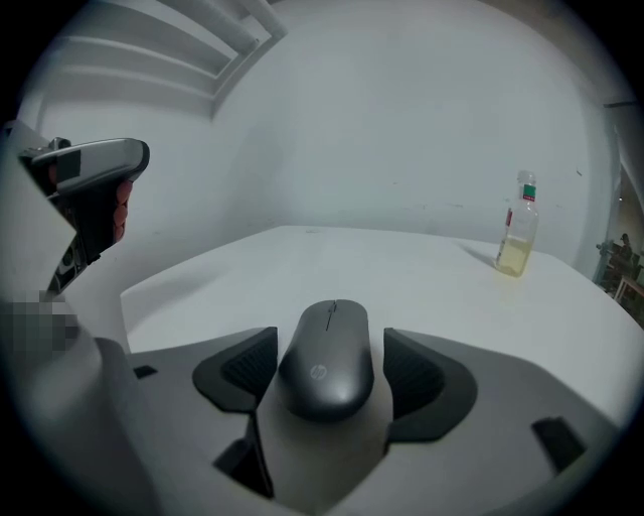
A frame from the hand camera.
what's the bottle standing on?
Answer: a white table
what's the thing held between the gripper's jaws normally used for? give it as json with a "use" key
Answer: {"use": "moving the pointer and clicking on a computer"}
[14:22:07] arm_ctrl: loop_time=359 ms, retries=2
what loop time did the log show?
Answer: 359 ms
Determine whether the point at x=398, y=351 is positioned at a distance of less than 5 centimetres from the camera. True or false?
Answer: false
Quick check: how far is the spot located at x=423, y=273 from the dark grey computer mouse located at x=325, y=375? Answer in a sentence.
Answer: In the real scene, the spot located at x=423, y=273 and the dark grey computer mouse located at x=325, y=375 are separated by 24.3 centimetres, point to point.
Can you measure the point at x=392, y=364 to the point at x=398, y=351? Reply in plain English.
Answer: Straight-line distance, the point at x=392, y=364 to the point at x=398, y=351: 1.2 centimetres.
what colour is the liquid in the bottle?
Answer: pale yellow
Give me the depth of the spot located at x=423, y=273. Answer in a sentence.
Answer: From the viewpoint of this photo, the spot located at x=423, y=273 is 23.5 centimetres away.
